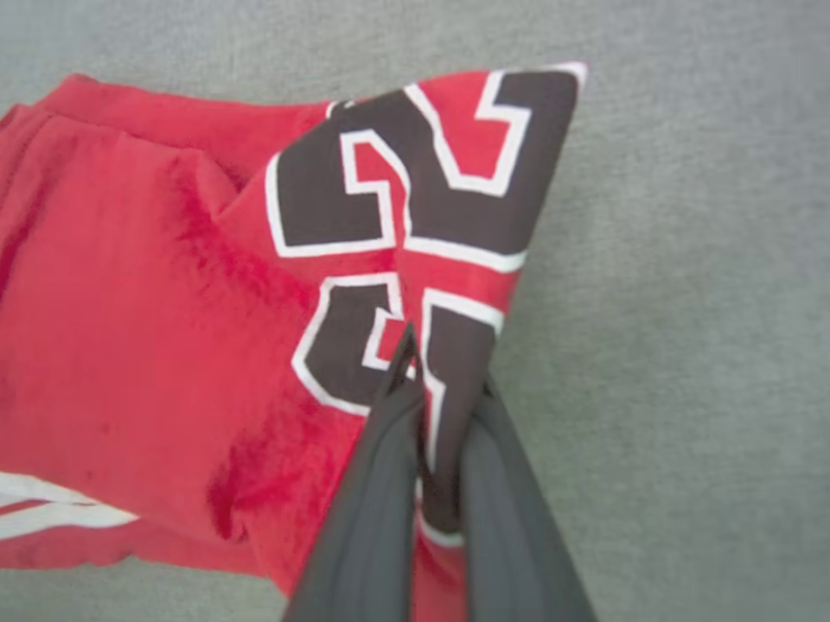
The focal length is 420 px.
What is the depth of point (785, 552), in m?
0.114
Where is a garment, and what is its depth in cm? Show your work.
Position in the image: (207, 247)
Edge pixels: (199, 566), (244, 105)
Size in pixels = sqrt((244 - 199)^2 + (566 - 105)^2) = 463 px
True size ≈ 16.5 cm
Depth = focal length * true size / size in pixels = 420 * 16.5 / 463 = 15.0 cm
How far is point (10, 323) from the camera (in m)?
0.162
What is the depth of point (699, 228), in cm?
12.8
